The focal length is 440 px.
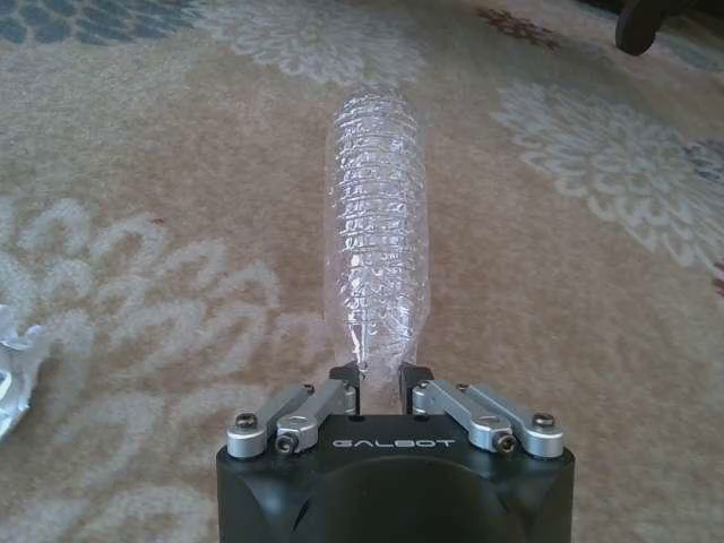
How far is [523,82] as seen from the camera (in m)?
0.714

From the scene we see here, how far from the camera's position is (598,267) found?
0.409 m

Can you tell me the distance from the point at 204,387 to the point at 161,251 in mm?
103

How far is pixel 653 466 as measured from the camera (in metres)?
0.274

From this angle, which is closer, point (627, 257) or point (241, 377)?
point (241, 377)

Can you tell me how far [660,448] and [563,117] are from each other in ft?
1.700

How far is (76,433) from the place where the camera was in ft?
0.666

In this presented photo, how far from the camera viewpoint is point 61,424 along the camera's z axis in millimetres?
204

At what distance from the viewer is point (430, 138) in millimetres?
492

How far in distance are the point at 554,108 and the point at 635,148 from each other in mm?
130

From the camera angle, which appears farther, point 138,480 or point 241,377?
point 241,377

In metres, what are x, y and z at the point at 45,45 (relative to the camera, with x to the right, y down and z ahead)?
(-0.294, -0.216, 0.415)

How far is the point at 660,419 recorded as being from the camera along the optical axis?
0.990 ft

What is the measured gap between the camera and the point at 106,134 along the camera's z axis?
35.2 cm

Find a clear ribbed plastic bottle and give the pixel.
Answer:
(376, 216)

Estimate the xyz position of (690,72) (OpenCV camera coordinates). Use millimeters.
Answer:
(849, -513, 1116)

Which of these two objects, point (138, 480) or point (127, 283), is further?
point (127, 283)

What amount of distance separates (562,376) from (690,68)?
128.9cm
